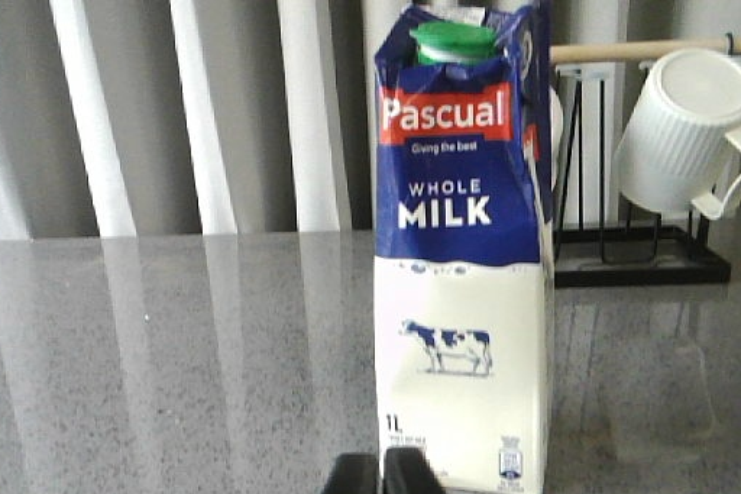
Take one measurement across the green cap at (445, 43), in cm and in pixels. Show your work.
Physical size ≈ 2.8 cm
Edge pixels: (418, 43), (494, 43)
Size in the image = 494 - 418 = 76 px
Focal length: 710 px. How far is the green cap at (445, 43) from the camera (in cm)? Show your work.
Depth = focal length · physical size / size in the image = 710 · 2.8 / 76 = 26.2 cm
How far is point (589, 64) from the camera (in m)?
0.595
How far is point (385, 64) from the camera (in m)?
0.268
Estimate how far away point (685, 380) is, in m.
0.417
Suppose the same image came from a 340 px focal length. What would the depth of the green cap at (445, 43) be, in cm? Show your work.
Depth = focal length · physical size / size in the image = 340 · 2.8 / 76 = 12.5 cm
